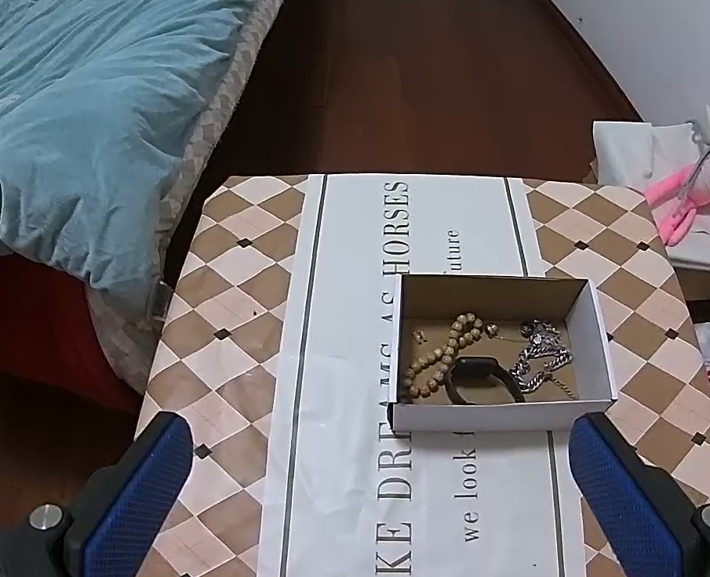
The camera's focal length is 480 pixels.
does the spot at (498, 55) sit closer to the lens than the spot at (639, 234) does Nope
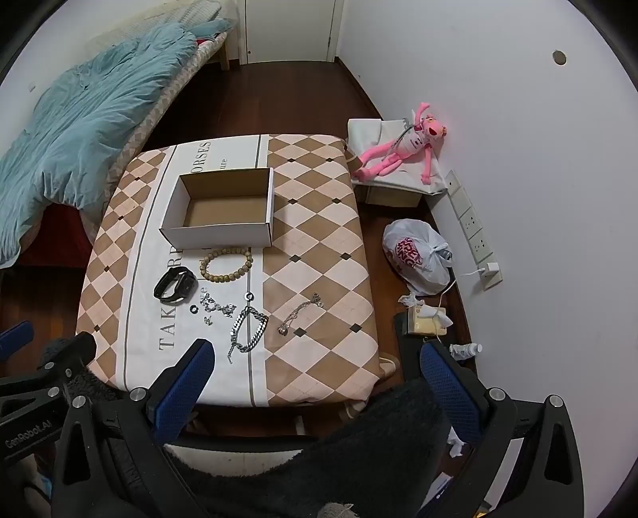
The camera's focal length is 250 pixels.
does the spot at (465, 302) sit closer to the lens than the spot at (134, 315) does Nope
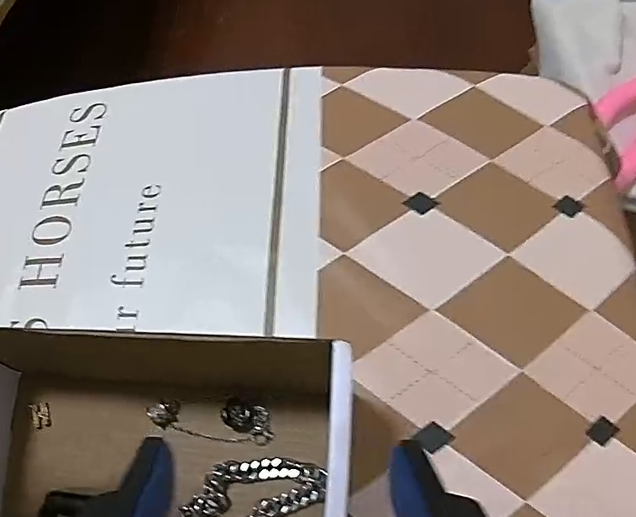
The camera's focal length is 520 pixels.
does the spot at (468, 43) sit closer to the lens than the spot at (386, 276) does Nope
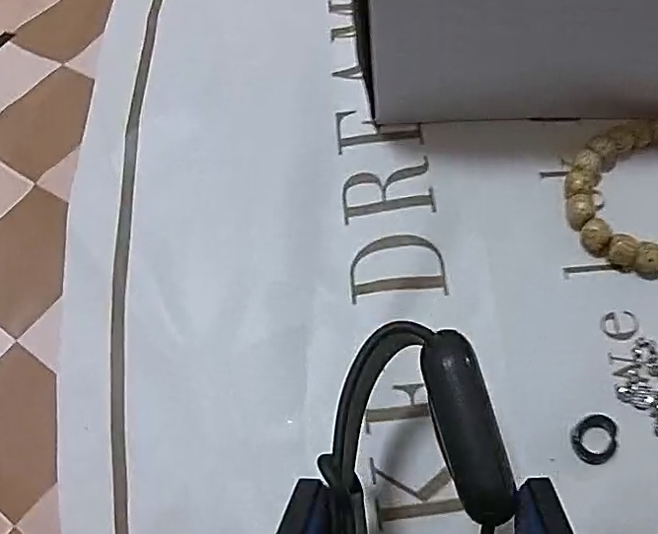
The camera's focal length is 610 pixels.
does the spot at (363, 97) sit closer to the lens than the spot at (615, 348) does Nope
